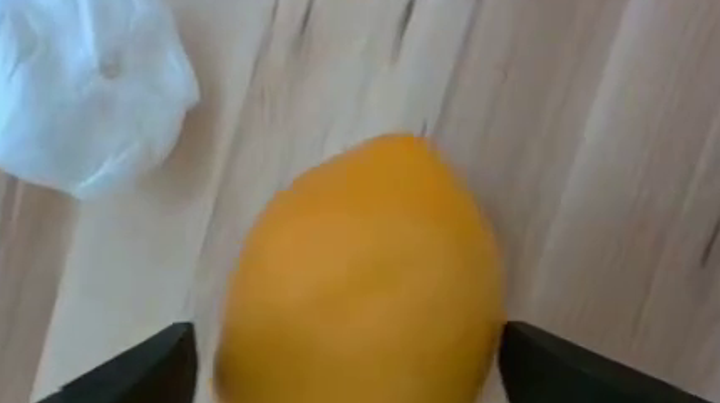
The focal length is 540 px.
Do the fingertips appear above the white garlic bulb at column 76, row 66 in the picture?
No

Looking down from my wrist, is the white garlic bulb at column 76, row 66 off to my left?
Yes

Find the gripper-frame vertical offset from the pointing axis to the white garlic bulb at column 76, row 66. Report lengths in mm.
Up: 54mm

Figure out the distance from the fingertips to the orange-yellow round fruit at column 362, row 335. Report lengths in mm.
19mm

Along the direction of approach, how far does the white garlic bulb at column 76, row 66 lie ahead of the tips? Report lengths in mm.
30mm

